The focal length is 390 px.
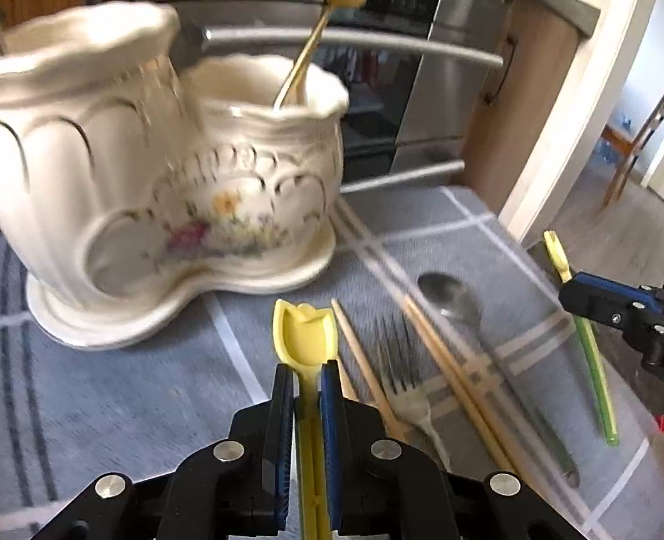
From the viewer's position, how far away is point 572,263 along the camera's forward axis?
1.278 m

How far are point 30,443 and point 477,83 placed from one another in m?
0.746

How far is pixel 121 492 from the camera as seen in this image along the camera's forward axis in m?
0.058

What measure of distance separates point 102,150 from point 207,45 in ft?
0.737

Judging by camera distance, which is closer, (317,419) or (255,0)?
(317,419)

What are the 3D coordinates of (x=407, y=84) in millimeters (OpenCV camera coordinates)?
(112, -270, 509)

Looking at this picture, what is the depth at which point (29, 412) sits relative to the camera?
0.452 feet

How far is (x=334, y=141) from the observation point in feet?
0.563

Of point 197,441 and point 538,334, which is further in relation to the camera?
point 538,334

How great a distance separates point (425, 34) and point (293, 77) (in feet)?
1.290

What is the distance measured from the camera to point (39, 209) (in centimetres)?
10.1

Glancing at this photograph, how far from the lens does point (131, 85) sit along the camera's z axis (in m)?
0.101

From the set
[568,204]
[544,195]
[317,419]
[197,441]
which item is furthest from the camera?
[568,204]

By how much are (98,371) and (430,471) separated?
0.558ft

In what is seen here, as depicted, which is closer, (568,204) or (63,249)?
(63,249)

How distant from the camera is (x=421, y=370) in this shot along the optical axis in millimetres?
212

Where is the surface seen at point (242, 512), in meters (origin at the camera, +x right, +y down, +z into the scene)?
(-0.017, 0.046, 0.062)

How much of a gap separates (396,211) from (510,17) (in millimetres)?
520

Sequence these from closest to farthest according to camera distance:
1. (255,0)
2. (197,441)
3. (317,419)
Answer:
(317,419) < (197,441) < (255,0)

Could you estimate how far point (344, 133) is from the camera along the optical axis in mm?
510

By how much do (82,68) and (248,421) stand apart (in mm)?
109

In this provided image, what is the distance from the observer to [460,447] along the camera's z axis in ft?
0.598

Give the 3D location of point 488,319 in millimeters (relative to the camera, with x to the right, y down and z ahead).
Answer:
(110, 34, 252)
